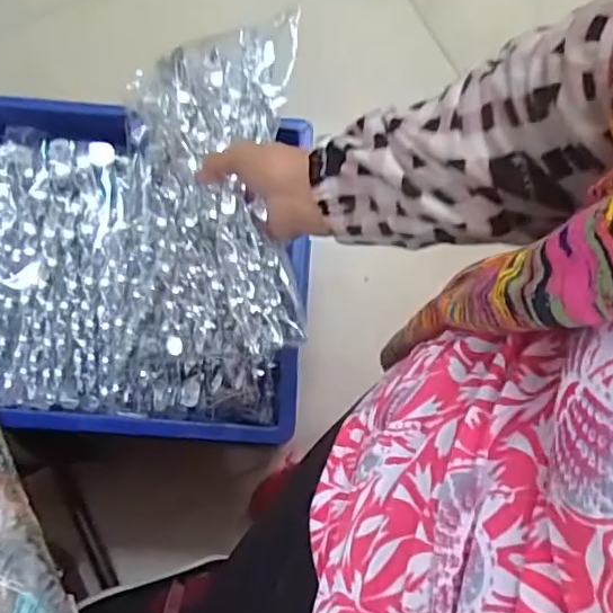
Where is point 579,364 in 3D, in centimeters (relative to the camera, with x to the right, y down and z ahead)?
(7.1, 1.5, 16.7)

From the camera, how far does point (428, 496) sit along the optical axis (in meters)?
0.229

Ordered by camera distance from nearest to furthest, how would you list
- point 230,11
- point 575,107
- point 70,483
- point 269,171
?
point 575,107 < point 269,171 < point 70,483 < point 230,11

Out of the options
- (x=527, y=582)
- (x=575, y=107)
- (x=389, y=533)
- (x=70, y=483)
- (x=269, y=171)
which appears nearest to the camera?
(x=527, y=582)

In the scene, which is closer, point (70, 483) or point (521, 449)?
point (521, 449)

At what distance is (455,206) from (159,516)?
2.307ft

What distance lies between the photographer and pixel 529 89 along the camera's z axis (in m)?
0.300

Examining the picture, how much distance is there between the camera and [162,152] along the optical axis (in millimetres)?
593

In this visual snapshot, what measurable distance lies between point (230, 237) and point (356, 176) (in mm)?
169

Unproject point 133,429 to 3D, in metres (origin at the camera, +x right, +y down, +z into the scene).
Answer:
(-0.169, 0.120, 0.630)

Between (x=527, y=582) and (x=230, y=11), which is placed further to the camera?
(x=230, y=11)

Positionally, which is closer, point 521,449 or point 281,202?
point 521,449

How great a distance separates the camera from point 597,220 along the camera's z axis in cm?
15.3

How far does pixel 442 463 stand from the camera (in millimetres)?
233

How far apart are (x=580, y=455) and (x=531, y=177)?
0.664ft

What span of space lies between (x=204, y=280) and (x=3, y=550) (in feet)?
1.139

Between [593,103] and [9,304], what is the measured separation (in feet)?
2.185

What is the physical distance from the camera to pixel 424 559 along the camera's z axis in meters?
0.214

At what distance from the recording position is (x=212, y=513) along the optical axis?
0.926 meters

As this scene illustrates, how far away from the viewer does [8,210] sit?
743mm

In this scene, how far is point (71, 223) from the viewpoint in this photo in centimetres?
72.0

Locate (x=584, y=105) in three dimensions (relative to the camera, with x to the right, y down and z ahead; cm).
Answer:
(11.3, -8.2, 25.6)

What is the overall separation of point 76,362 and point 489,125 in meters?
0.523
